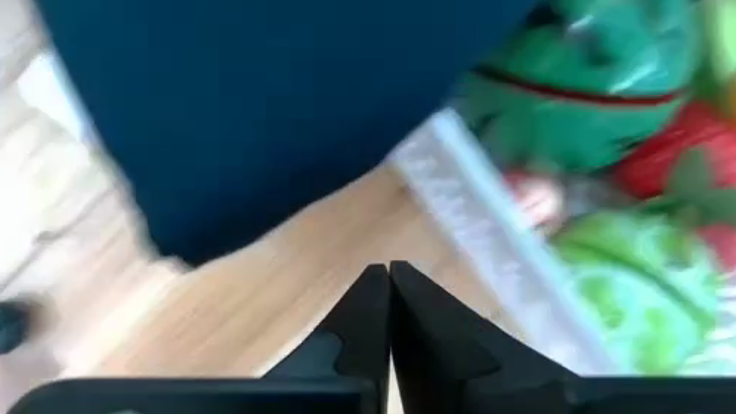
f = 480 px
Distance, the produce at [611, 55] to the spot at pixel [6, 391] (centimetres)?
20 centimetres
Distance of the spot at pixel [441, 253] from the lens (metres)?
0.17 metres
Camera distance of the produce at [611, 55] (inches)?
5 inches
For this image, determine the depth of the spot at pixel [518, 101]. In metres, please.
0.13 metres
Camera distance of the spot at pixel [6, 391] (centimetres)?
15 centimetres
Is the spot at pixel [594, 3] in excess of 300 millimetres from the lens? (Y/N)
N
